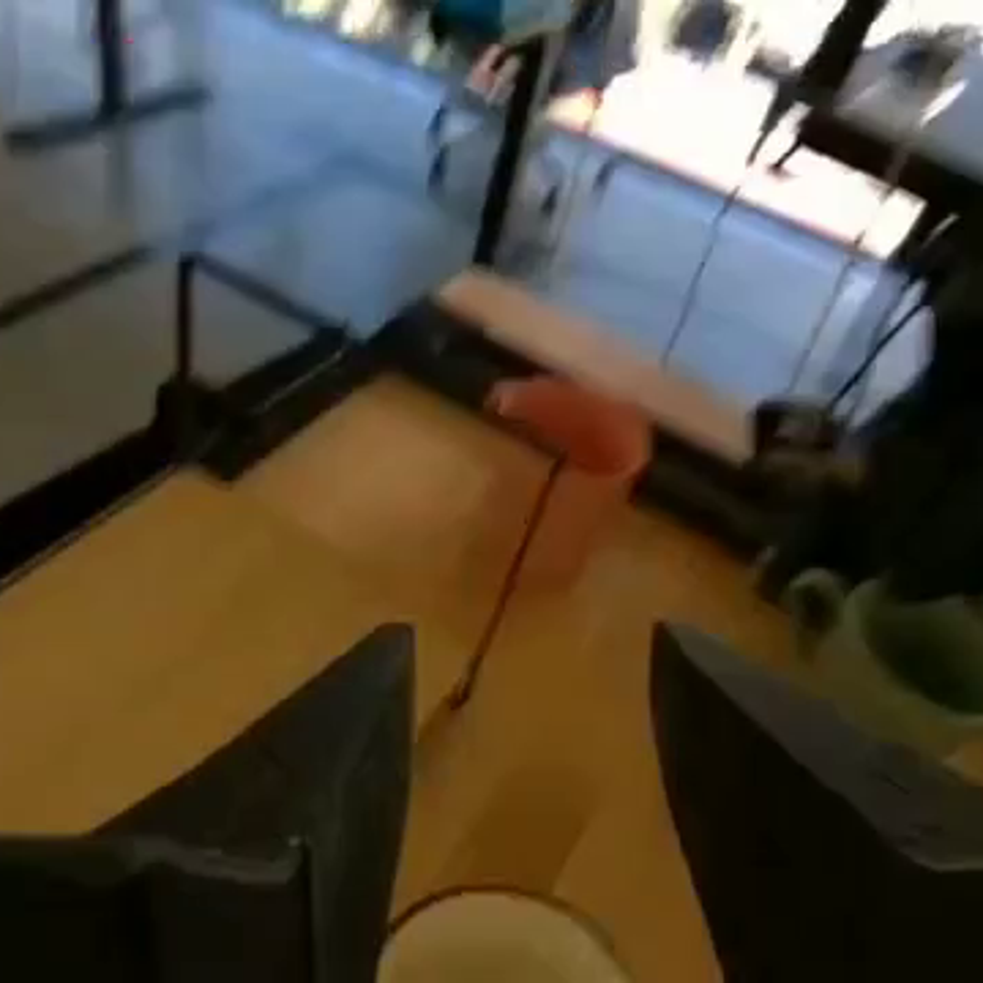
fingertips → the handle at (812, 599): 45cm
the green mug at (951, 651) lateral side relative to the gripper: right
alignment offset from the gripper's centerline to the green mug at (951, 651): right 25cm and down 18cm
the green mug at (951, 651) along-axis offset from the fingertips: 31cm
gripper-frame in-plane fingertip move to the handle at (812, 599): right 20cm and down 17cm
